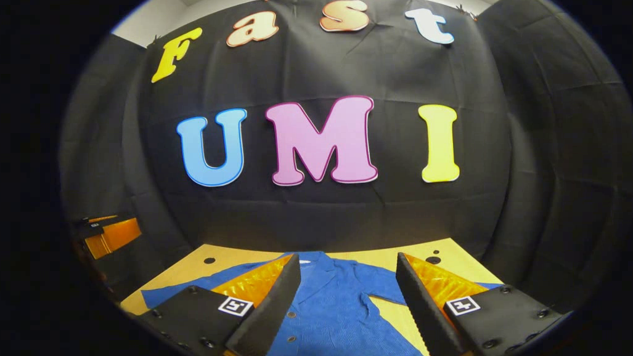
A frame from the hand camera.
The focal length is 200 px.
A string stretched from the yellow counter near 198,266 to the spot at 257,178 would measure 48.9cm.
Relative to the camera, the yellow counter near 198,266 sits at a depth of 61.2cm.
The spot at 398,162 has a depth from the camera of 61.6cm.
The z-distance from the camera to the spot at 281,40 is 58.6cm.
